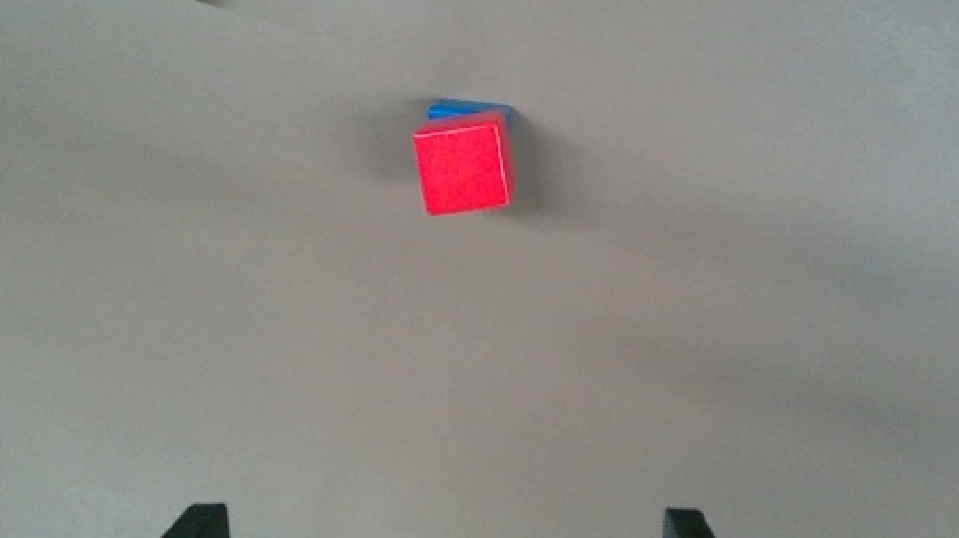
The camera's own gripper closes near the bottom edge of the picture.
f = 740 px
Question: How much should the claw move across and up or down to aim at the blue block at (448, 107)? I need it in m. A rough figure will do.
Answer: left: 0.02 m / up: 0.12 m

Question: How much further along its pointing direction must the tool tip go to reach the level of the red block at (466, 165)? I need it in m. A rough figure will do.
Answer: 0.27 m

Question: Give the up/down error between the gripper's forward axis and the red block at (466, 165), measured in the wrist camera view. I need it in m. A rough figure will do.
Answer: up: 0.08 m

